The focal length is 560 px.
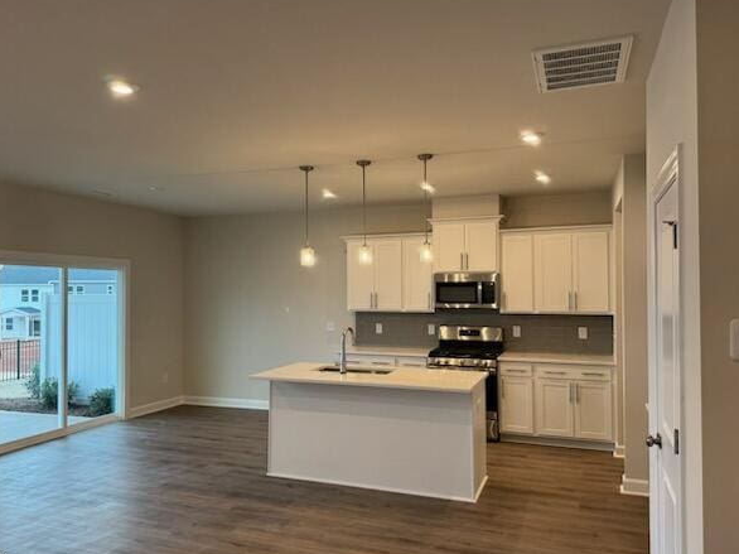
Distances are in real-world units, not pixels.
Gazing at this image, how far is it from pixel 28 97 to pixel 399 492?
148 inches

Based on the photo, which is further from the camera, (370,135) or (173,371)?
(173,371)

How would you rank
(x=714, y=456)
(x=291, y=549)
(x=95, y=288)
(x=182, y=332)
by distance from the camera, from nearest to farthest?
(x=714, y=456)
(x=291, y=549)
(x=95, y=288)
(x=182, y=332)

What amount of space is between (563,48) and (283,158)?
262 centimetres

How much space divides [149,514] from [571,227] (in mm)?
4820

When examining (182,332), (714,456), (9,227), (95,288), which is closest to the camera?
(714,456)

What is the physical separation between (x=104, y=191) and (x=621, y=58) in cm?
537

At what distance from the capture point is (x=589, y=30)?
2410mm

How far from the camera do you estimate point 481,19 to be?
7.55ft

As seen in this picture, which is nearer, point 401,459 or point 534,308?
point 401,459

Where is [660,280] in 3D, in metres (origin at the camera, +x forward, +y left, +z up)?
(2.63, -1.36, -0.02)

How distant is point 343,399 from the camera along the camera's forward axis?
4.69 meters

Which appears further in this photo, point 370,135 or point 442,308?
point 442,308

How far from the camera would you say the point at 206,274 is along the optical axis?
806 cm

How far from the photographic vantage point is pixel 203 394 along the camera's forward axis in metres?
8.04

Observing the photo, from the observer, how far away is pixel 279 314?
25.2ft

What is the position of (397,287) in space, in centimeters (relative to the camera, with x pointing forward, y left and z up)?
(673, -34, -12)

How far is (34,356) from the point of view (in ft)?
19.7

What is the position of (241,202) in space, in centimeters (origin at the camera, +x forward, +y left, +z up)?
(685, 158, 92)

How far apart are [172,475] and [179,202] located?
3.41 metres

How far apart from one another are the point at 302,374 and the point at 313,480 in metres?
0.91

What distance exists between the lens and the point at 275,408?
491 centimetres

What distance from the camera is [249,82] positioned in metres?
2.96
